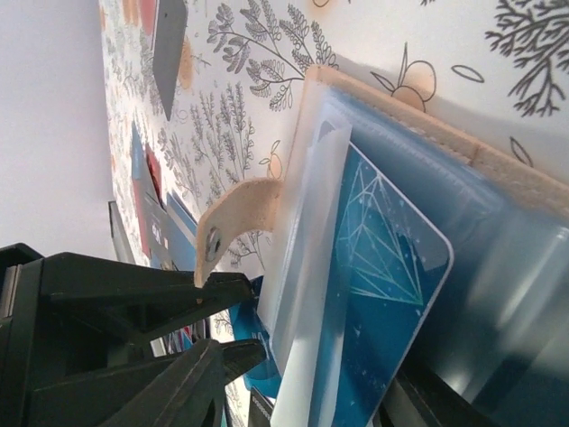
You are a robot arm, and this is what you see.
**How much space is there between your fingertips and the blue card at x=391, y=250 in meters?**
About 0.040 m.

